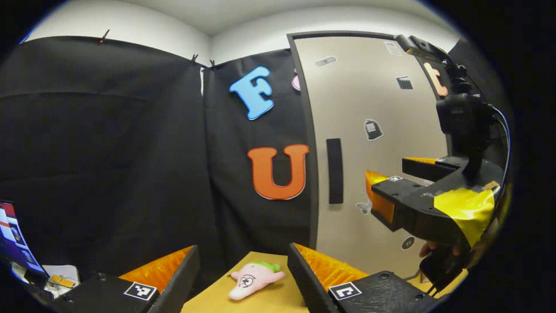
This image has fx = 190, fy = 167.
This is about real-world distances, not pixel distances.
Find the distance between the spot at pixel x=242, y=250 and the spot at pixel x=208, y=91. Use a full sentence.
Taking depth into account, the spot at pixel x=242, y=250 and the spot at pixel x=208, y=91 are 122.6 centimetres apart.
Calculate the distance from the spot at pixel x=121, y=236 to the spot at pixel x=182, y=42. Use a full sentence.
The actual distance between the spot at pixel x=121, y=236 and the spot at pixel x=182, y=42 is close to 208.4 centimetres.
Please determine whether the spot at pixel x=178, y=268 is closer to the camera than the spot at pixel x=242, y=250.
Yes.
Tell me the distance between the camera and the spot at pixel x=208, y=91. Use a full sentence.
Relative to the camera, the spot at pixel x=208, y=91 sits at a depth of 112.1 centimetres.
